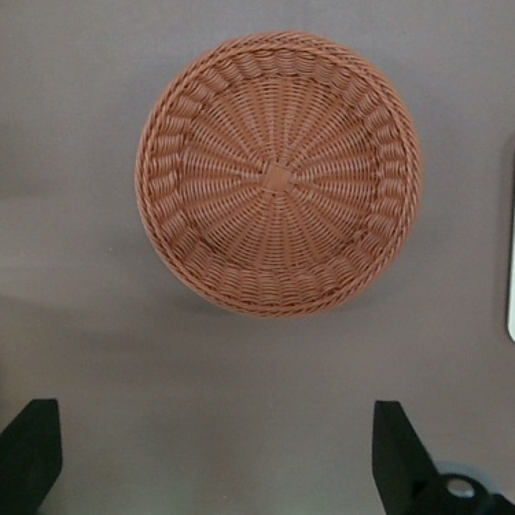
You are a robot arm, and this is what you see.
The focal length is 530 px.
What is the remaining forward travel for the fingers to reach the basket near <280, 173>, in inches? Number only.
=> 17.2
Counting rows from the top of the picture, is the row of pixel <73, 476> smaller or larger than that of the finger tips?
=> larger
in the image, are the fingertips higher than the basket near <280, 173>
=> no
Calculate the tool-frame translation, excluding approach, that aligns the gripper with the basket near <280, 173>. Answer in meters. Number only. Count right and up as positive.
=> (+0.037, +0.051)
